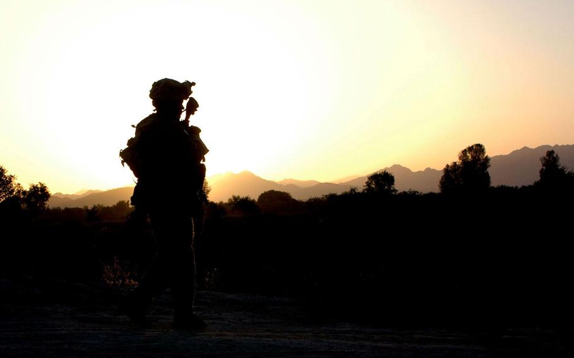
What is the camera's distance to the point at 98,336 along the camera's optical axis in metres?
3.25

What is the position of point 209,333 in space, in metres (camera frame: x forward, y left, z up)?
(3.77, 0.56, -1.12)

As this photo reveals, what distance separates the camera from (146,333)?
11.7 feet

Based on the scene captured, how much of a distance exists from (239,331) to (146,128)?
185cm

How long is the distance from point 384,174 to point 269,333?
64460 millimetres

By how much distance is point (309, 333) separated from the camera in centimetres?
435

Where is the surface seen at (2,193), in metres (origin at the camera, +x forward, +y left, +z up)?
(61.00, 33.31, -1.73)

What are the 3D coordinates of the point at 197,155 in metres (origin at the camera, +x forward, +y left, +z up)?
(4.46, 0.76, 0.20)

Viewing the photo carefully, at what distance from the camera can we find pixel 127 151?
14.7 ft

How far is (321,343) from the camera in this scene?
347 centimetres

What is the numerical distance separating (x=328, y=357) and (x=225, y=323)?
7.75ft

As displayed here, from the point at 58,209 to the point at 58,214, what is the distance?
38.2ft

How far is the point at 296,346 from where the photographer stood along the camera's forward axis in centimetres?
322

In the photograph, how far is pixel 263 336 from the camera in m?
3.81

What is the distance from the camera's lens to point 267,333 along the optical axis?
13.9 feet

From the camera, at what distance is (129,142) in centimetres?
450
